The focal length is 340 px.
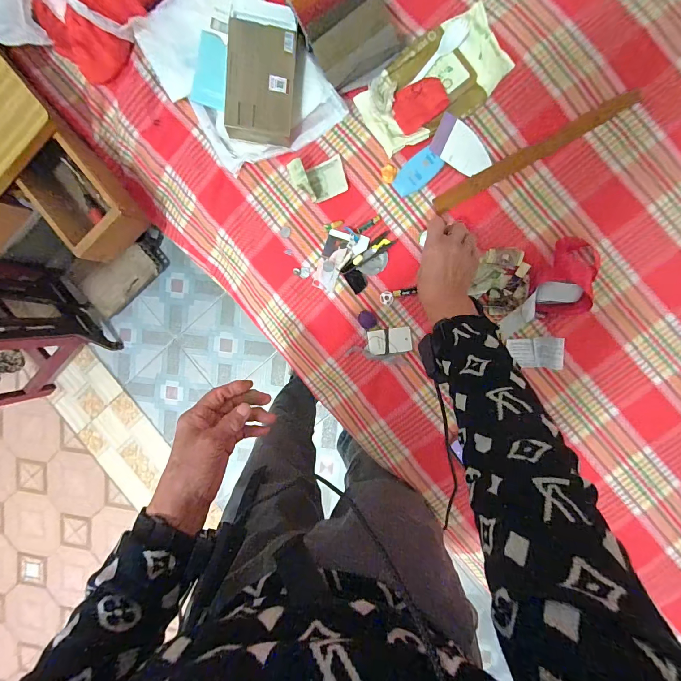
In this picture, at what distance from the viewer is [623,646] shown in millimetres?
170

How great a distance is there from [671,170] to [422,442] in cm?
57.3

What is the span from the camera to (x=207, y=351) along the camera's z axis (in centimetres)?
133.6

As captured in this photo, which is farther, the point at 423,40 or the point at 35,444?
the point at 35,444

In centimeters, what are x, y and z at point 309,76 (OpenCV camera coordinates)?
(-5.2, -43.8, 55.8)

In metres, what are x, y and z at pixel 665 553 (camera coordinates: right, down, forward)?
(0.534, 0.351, 0.551)

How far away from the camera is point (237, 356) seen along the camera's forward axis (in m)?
1.312

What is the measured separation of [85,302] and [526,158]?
1537 millimetres

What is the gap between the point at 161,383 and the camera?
137.5cm

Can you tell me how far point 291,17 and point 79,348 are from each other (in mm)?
1396

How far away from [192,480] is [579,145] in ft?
2.340

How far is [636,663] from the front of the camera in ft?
0.536

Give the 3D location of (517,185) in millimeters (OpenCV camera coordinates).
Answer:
(282, -247, 534)

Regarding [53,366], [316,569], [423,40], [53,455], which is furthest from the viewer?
[53,455]

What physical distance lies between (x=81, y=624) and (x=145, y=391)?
1.244m

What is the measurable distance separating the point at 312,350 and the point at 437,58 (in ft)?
1.643

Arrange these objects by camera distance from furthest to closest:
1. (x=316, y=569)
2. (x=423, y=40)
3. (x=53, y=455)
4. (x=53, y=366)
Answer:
1. (x=53, y=455)
2. (x=53, y=366)
3. (x=423, y=40)
4. (x=316, y=569)

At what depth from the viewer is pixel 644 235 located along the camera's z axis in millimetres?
526

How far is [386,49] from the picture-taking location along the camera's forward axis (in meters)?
0.512

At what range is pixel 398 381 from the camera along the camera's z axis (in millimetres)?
584

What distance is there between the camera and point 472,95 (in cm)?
50.8

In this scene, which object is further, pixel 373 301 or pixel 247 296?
pixel 247 296

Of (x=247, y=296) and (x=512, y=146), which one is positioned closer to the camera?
(x=512, y=146)
